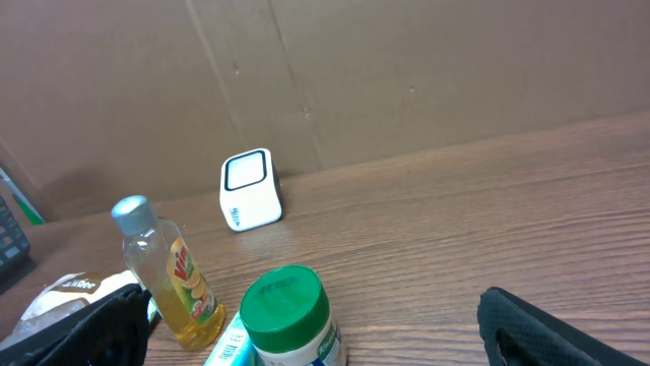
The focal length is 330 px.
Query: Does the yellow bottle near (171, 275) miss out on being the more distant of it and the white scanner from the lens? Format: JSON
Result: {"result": "yes"}
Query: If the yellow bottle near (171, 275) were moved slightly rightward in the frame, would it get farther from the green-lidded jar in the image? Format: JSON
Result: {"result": "no"}
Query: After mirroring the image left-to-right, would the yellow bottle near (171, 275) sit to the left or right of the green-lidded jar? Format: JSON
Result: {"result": "right"}
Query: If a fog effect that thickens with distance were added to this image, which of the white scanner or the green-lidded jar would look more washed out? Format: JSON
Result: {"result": "the white scanner"}
